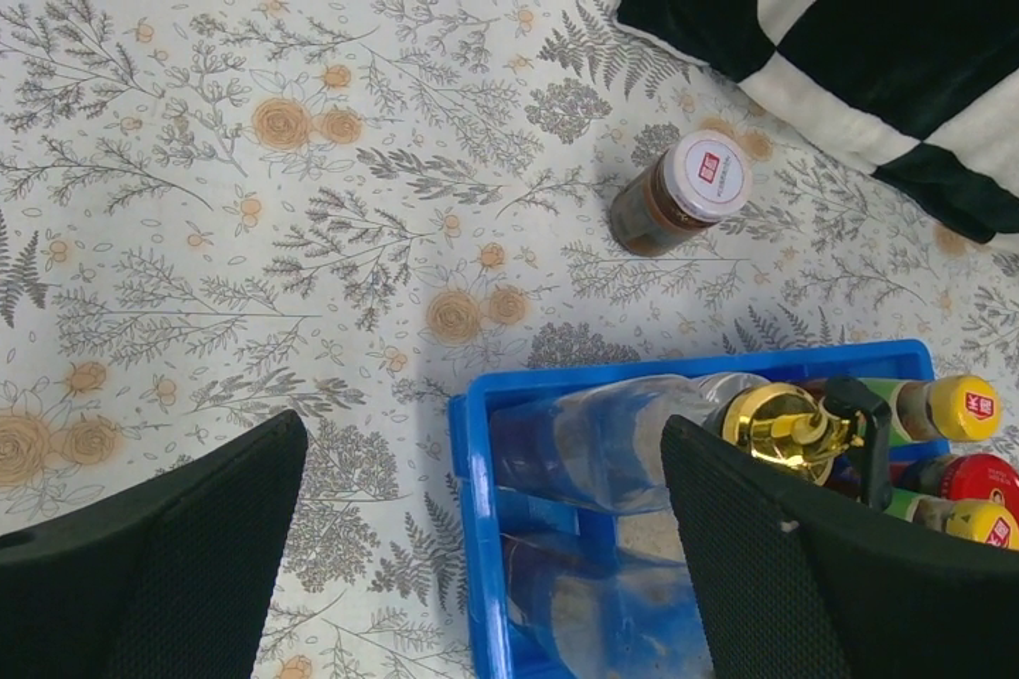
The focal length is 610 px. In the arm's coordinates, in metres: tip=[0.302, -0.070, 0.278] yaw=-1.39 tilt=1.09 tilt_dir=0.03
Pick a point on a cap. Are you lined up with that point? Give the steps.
Cap: pixel (705, 169)
Spot straight below the gripper: (380, 451)
Gap right in the picture ~ 0.195 m
Gap up in the picture ~ 0.182 m
Picture right, in the arm's axes = (cos(yaw), sin(yaw)) = (cos(-1.39), sin(-1.39)) = (0.180, -0.984)
Picture up, in the arm's axes = (-sin(yaw), cos(yaw)) = (0.984, 0.180)
Move = gap right * picture right + gap up * picture up = 0.195 * (0.180, -0.984) + 0.182 * (0.984, 0.180) = (0.214, -0.159) m
Target = tip + move = (0.302, -0.070) + (0.214, -0.159) = (0.516, -0.229) m
Length of the move = sqrt(0.214**2 + (-0.159)**2) = 0.267 m
Lined up (within 0.02 m)? 0.267 >= 0.02, so no
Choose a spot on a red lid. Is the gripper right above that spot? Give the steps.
Red lid: pixel (980, 477)
Spot straight below the gripper: (380, 451)
Gap right in the picture ~ 0.340 m
Gap up in the picture ~ -0.016 m
Picture right, in the arm's axes = (cos(yaw), sin(yaw)) = (cos(-1.39), sin(-1.39)) = (0.180, -0.984)
Picture up, in the arm's axes = (-sin(yaw), cos(yaw)) = (0.984, 0.180)
Move = gap right * picture right + gap up * picture up = 0.340 * (0.180, -0.984) + (-0.016) * (0.984, 0.180) = (0.045, -0.337) m
Target = tip + move = (0.302, -0.070) + (0.045, -0.337) = (0.347, -0.407) m
Length of the move = sqrt(0.045**2 + (-0.337)**2) = 0.340 m
Lined up (within 0.02 m)? 0.340 >= 0.02, so no
